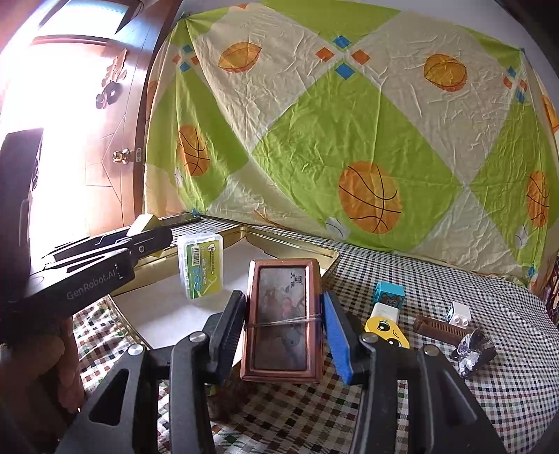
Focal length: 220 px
Let me know the depth of the surface at (363, 413). Round it. Don't use digits.
Four centimetres
what is distance of the surface at (169, 333) to the camera
Round it. Don't use digits.
Eighteen centimetres
What distance is the surface at (322, 263) from the camera at? Round it. Don't use digits.
Thirty-four centimetres
For this image, determine the depth of the surface at (258, 212). Round it. Don't use digits.
Fifty-eight centimetres
what's the real distance the surface at (169, 333) to the surface at (258, 212)
Round it. Don't use digits.
Forty-four centimetres
I need to know which is nearer the camera, the surface at (397, 76) or the surface at (260, 340).
The surface at (260, 340)
From this vantage point, how far off is the surface at (372, 239)? Round it. Don't use digits.
Forty-eight centimetres
